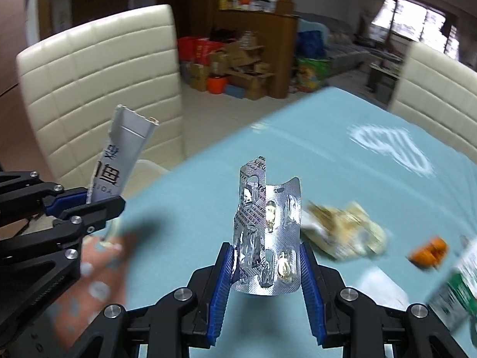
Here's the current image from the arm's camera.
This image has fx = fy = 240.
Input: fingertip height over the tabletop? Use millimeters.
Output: About 70 millimeters
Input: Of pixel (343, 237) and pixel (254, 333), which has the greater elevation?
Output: Pixel (343, 237)
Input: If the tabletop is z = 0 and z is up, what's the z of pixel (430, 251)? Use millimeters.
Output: About 20 millimeters
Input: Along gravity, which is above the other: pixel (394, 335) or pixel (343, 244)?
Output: Pixel (394, 335)
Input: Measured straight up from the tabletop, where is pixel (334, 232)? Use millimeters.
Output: About 27 millimeters
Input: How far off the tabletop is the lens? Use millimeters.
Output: About 188 millimeters
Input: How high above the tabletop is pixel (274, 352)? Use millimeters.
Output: About 0 millimeters
